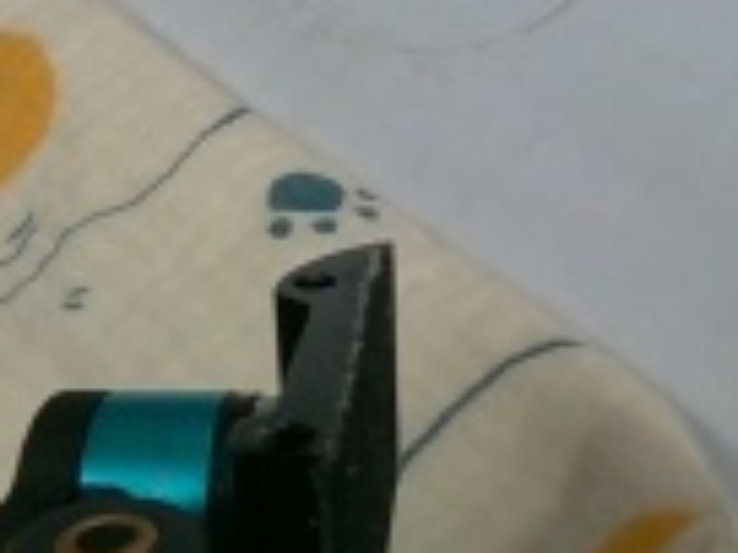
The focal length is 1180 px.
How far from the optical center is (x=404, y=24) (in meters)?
0.185

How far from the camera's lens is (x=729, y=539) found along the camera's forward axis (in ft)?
0.410

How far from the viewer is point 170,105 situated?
189 mm

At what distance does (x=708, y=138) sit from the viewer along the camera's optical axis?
0.155 meters

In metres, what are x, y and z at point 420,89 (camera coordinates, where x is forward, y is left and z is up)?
(0.177, -0.008, 0.028)

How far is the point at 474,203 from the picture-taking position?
0.162 m

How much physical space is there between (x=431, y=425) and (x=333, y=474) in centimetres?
6.5

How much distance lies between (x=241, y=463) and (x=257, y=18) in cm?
13.5

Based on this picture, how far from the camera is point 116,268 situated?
0.176m

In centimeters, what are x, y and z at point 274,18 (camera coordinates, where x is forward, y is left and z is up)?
(19.6, 1.5, 4.2)

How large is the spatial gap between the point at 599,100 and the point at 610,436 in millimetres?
55

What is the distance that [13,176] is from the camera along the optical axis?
195mm

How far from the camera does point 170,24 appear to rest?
8.02 inches

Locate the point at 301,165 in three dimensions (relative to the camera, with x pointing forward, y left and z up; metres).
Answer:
(0.173, 0.009, 0.016)

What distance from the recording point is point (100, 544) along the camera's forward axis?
70 millimetres

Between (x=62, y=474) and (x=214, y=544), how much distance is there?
0.011m
